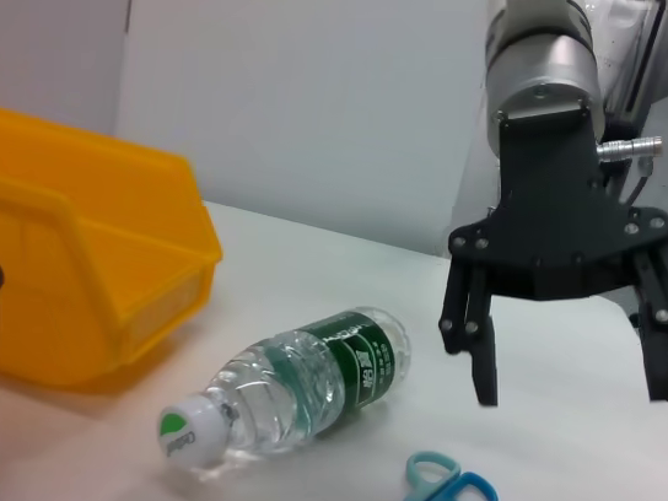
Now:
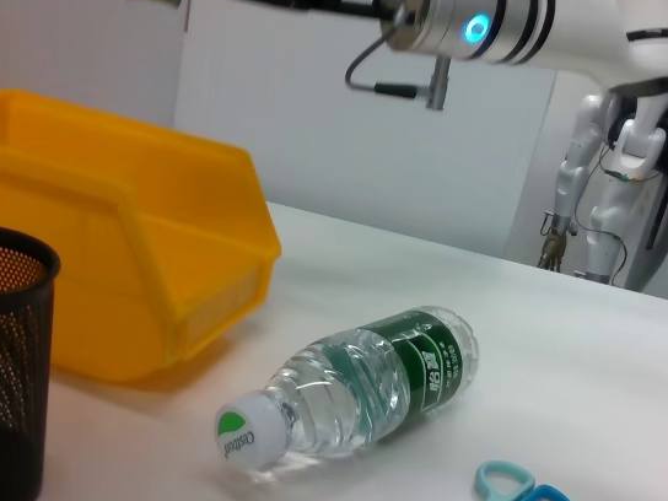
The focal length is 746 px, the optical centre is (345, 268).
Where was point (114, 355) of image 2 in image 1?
[58, 361]
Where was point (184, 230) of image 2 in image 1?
[126, 235]
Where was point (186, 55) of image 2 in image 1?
[125, 57]
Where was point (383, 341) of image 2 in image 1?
[319, 342]
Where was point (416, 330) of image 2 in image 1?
[351, 331]
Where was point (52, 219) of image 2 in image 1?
out of view
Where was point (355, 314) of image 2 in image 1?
[296, 314]
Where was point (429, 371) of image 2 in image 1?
[362, 369]
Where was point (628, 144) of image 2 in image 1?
hidden
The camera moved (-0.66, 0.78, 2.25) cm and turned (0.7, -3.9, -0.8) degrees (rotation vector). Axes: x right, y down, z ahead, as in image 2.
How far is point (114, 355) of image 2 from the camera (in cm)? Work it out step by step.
Same point in image 1: (58, 361)
Lens distortion: small
With the camera's turn undone = (58, 361) rotated by (-0.7, 3.9, 0.8) degrees = (113, 364)
Disparity in y = 364 − 355 = 9 px, too small to triangulate
Depth ≈ 40.1 cm
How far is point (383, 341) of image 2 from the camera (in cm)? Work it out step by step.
Same point in image 1: (319, 342)
Lens distortion: small
With the camera's turn undone = (319, 342) rotated by (-0.7, 3.9, 0.8) degrees = (369, 351)
Disparity in x = 369 − 383 = -14 px
Pixels from centre = 369 − 345 = 24 px
Depth = (focal length × move right − pixels from centre × move ahead) ÷ disparity = (746 × (-0.66) − 24 × 2.25) ÷ (-14) = (-492.36 − 54) ÷ (-14) = -546.36 ÷ (-14) = 39.0 cm
